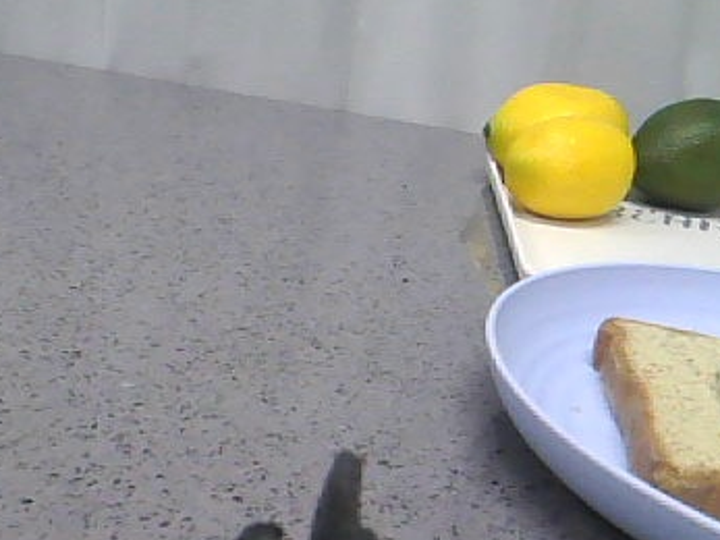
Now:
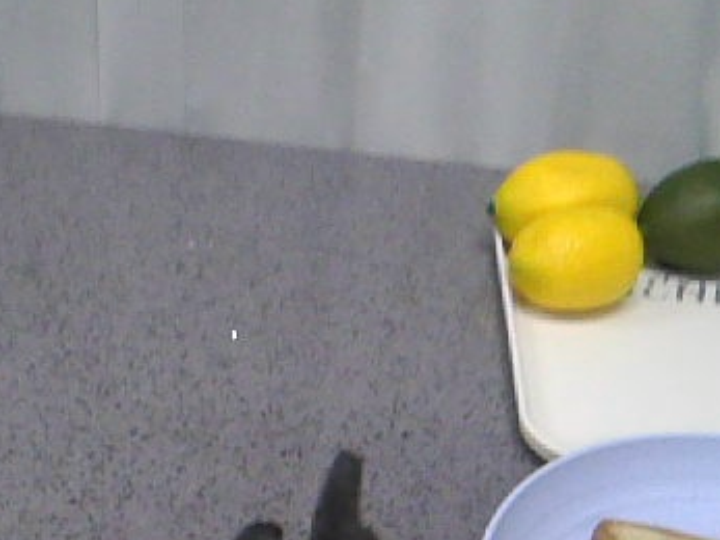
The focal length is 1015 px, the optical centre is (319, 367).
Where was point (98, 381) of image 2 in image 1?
[98, 216]
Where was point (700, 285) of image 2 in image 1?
[685, 218]
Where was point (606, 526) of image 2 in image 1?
[613, 321]
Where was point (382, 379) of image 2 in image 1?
[382, 241]
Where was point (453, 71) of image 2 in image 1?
[447, 38]
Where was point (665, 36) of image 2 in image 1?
[649, 13]
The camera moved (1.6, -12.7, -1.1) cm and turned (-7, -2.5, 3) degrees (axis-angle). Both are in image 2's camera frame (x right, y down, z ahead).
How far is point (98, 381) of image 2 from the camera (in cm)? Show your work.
Match in image 1: (98, 216)
Lens distortion: small
Without the rotation = (98, 216) rotated by (7, 2.5, -3) degrees = (128, 99)
Shift in y = 99 - 381 = -282 px
Pixels from centre = 99 - 367 = -268 px
Depth = (focal length * move down - pixels from centre * move ahead) / shift = (1015 * (-12.7) - (-268) * (-1.1)) / (-282) = (-12890.5 - 294.8) / (-282) = -13185.3 / (-282) = 46.8 cm
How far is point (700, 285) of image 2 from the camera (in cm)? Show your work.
Match in image 1: (685, 218)
Lens distortion: small
Without the rotation = (685, 218) rotated by (7, 2.5, -3) degrees = (735, 63)
Shift in y = 63 - 285 = -222 px
Pixels from centre = 63 - 367 = -304 px
Depth = (focal length * move down - pixels from centre * move ahead) / shift = (1015 * (-12.7) - (-304) * (-1.1)) / (-222) = (-12890.5 - 334.4) / (-222) = -13224.9 / (-222) = 59.6 cm
